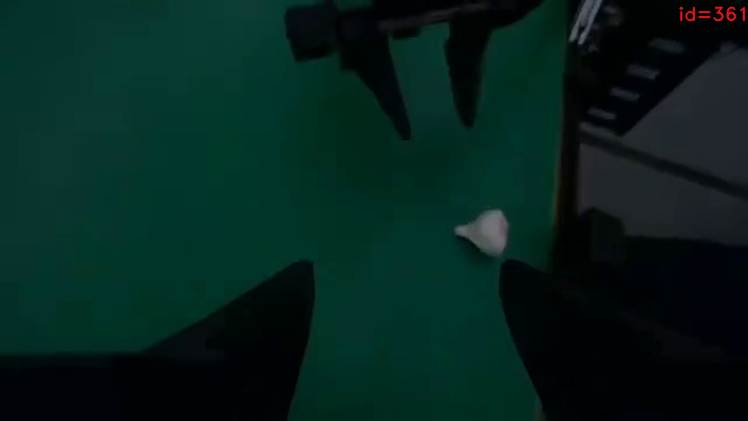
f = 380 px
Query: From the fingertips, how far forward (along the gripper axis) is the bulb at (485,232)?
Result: 18.5cm.
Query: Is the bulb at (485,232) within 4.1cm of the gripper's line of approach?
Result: Nope.
